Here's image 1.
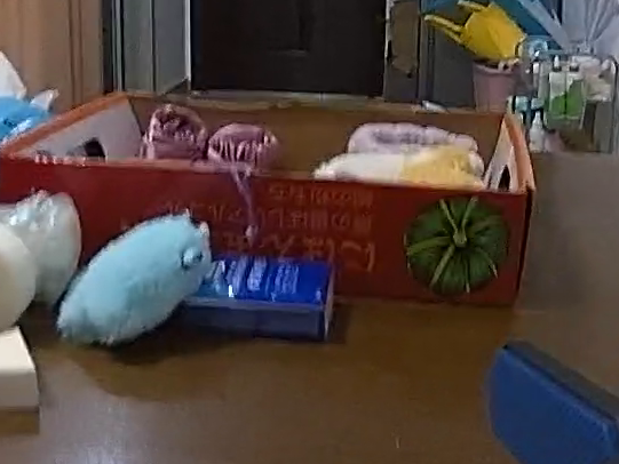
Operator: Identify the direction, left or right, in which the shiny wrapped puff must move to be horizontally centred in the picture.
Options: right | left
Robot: right
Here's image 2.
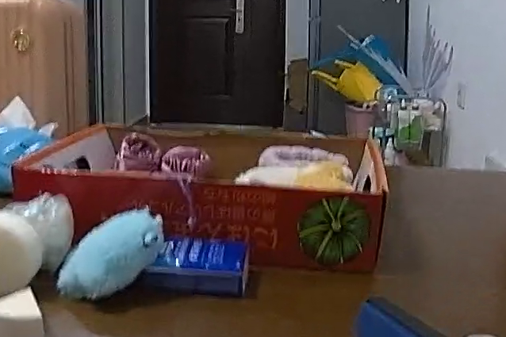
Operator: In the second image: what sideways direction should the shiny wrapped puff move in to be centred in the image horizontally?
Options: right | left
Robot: right
